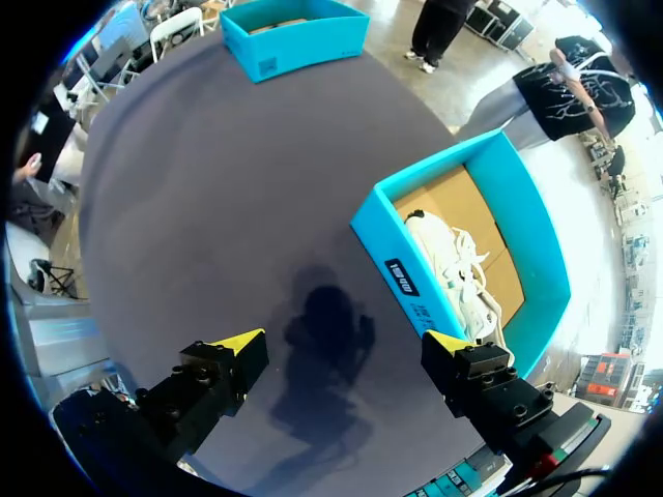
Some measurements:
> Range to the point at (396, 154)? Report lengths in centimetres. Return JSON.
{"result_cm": 37.9}
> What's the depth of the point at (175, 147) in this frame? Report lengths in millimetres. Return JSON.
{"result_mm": 314}
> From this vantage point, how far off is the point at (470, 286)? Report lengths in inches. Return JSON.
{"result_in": 10.2}
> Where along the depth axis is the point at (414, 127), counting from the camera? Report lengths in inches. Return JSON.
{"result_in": 15.6}
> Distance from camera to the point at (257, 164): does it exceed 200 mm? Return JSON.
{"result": true}
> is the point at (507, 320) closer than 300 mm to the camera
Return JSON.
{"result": false}
